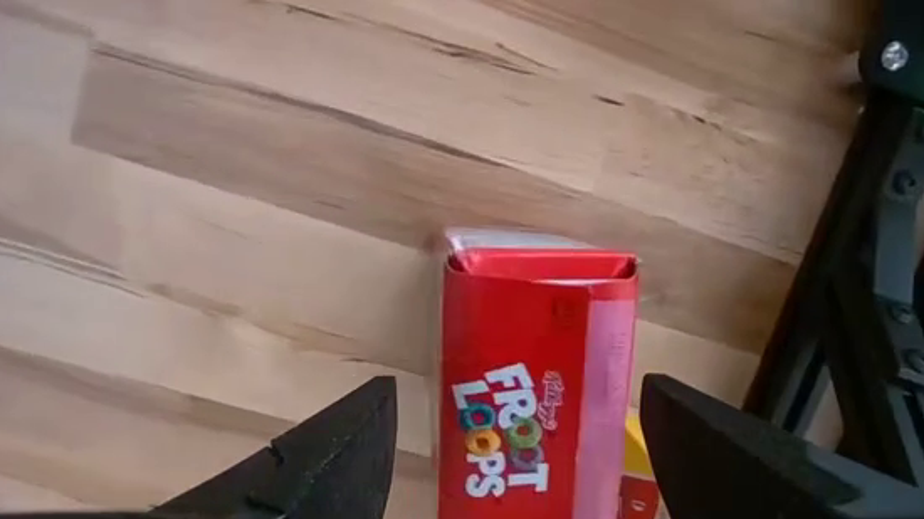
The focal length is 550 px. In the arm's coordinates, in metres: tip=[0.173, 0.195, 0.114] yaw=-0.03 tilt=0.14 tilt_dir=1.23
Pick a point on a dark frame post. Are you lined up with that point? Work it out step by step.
Dark frame post: pixel (901, 286)
Where the gripper would land: (488, 283)
Gap right in the image ≈ 0.149 m
Gap up in the image ≈ 0.004 m
Image right, in the arm's axes = (cos(yaw), sin(yaw)) = (cos(-0.03), sin(-0.03)) = (1.000, -0.030)
Image up, in the arm's axes = (-sin(yaw), cos(yaw)) = (0.030, 1.000)
Move = gap right × image right + gap up × image up = 0.149 × (1.000, -0.030) + 0.004 × (0.030, 1.000) = (0.149, 0.000) m
New position = tip + move = (0.173, 0.195) + (0.149, 0.000) = (0.322, 0.195) m
Length of the move = √(0.149² + 0.000²) = 0.149 m
Lined up (within 0.02 m)? 0.149 ≥ 0.02, so no
